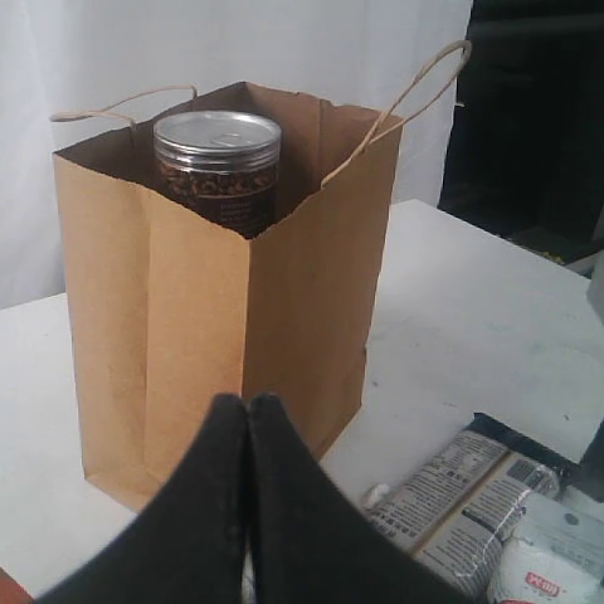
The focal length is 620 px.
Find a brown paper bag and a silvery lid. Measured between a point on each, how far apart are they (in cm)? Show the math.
Brown paper bag: at (214, 302), depth ≈ 31.3 cm
Silvery lid: at (217, 165), depth ≈ 33.5 cm
Offset in the image plane ≈ 7.3 cm
Depth offset = 33.5 - 31.3 = 2.2 cm
Distance = sqrt(offset in the image plane^2 + depth offset^2) = sqrt(7.3^2 + 2.2^2) = 7.6 cm
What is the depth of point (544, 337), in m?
0.678
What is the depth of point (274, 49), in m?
0.818
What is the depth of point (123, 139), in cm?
39.4
